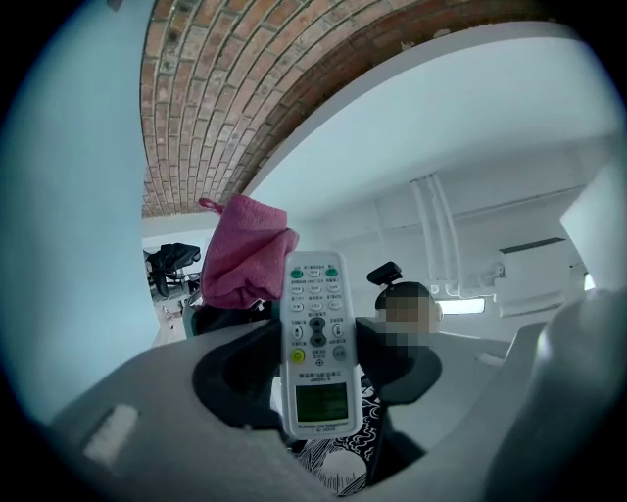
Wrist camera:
### Next: the white remote control @ [316, 343] or the point at [191, 233], which is closer to the camera?
the white remote control @ [316, 343]

### Which has the lower depth value, the point at [295, 148] or the point at [335, 245]?
the point at [295, 148]

### depth of the point at [284, 197]
roughly 1.26 meters

### Is the point at [331, 175] out past 2 meters from the camera? (yes/no)
no

### Quick check: how far is the white remote control @ [316, 343] from the point at [295, 148]?
roughly 0.77 meters

### What's the distance from my viewpoint to the point at [365, 178]?
roughly 1.22 meters

